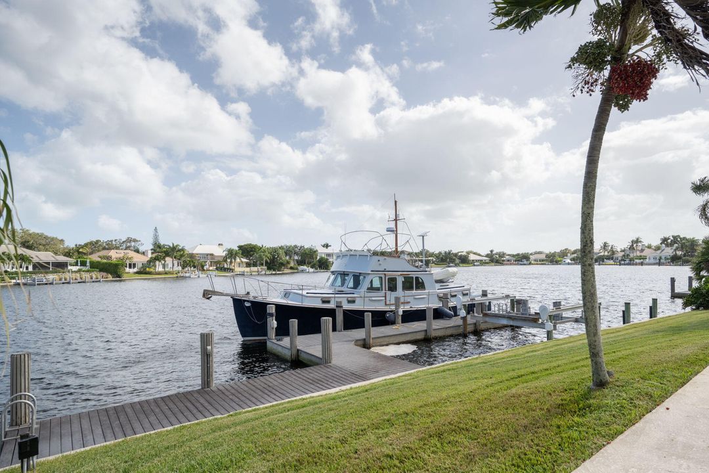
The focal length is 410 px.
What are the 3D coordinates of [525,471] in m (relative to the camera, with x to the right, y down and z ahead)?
(1.65, 2.27, 3.97)

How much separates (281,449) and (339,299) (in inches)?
537

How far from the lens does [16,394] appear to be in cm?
670

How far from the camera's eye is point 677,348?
7324 millimetres

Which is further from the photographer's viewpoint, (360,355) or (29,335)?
(29,335)

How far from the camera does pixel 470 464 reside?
13.7 feet

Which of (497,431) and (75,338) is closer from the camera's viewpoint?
(497,431)

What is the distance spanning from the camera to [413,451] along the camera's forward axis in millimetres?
4598

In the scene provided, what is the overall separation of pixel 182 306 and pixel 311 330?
20.9 m

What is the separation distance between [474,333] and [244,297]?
11.1 m

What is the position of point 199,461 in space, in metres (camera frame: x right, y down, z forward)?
(-1.98, 2.89, 5.28)

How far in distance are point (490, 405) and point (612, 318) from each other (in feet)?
81.2

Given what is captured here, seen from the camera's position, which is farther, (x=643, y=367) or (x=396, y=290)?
(x=396, y=290)

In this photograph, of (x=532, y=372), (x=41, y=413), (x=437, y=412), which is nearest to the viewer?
(x=437, y=412)

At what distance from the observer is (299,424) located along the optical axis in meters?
6.19

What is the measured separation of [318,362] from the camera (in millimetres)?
13102

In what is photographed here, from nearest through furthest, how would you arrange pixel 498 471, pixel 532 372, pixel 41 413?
1. pixel 498 471
2. pixel 532 372
3. pixel 41 413

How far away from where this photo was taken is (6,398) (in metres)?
12.2

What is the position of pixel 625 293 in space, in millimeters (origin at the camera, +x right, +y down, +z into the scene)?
(27707, 5877, 42062)

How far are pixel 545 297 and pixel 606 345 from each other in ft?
109

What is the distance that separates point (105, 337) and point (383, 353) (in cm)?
1568

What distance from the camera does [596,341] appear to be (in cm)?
529

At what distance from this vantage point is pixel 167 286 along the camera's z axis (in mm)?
61562
